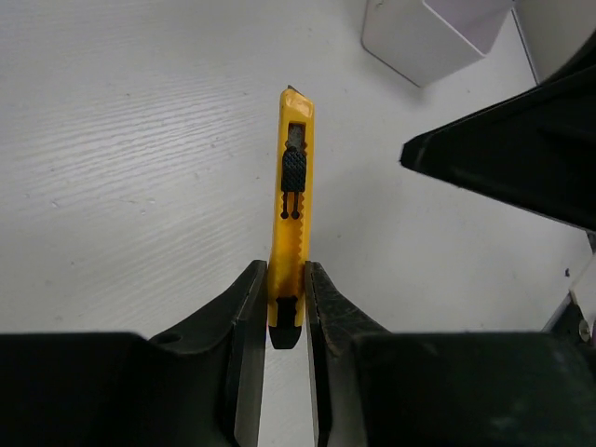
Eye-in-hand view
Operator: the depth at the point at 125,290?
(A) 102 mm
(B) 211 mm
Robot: B
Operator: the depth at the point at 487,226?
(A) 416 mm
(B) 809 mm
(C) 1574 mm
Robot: A
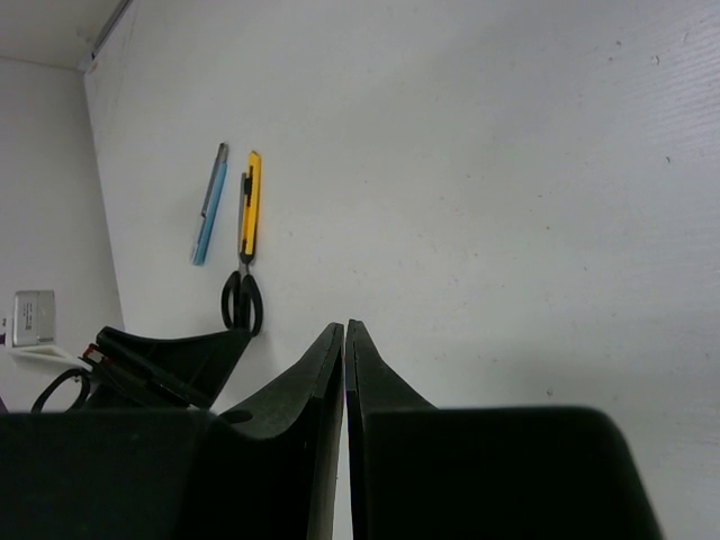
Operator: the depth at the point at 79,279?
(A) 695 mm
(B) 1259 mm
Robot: A
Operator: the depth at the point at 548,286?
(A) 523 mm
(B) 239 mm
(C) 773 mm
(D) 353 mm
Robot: B
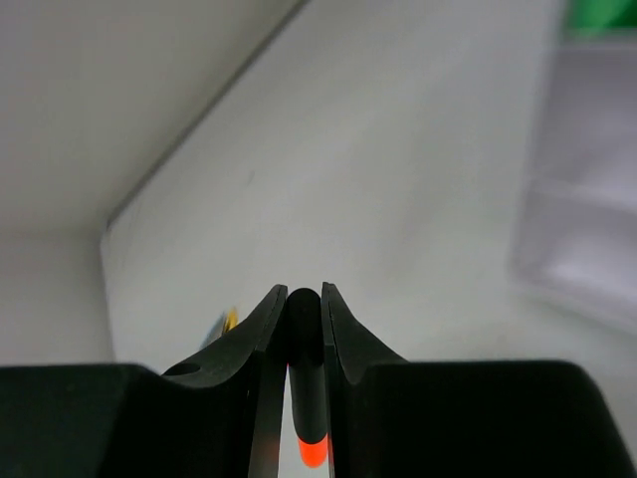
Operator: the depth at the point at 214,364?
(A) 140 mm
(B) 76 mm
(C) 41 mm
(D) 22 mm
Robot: B
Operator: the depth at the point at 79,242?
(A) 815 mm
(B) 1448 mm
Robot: A
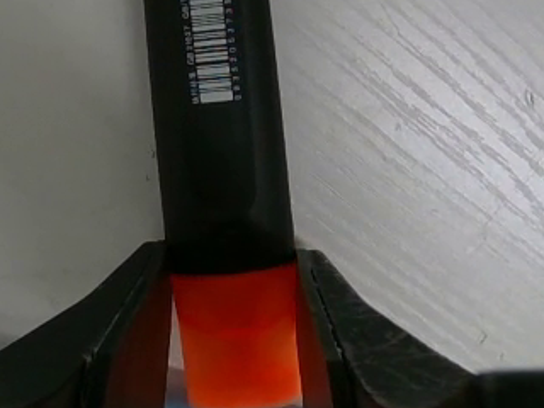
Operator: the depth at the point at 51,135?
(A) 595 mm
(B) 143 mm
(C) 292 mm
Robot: B
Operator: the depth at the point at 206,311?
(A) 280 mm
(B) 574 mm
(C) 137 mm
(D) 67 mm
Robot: C
